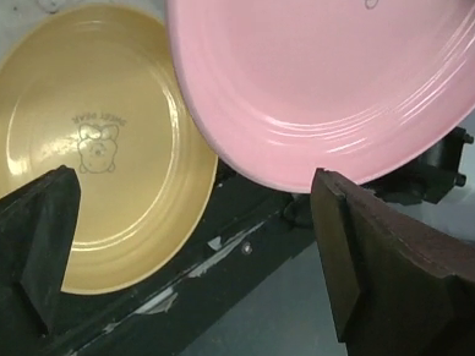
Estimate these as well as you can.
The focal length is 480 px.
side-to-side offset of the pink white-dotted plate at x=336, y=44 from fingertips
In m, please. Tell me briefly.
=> About 0.058 m to the right, I think.
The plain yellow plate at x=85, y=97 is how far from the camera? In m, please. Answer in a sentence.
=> It's roughly 0.341 m from the lens.
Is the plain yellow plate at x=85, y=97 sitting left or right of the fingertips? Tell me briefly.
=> Looks like left.
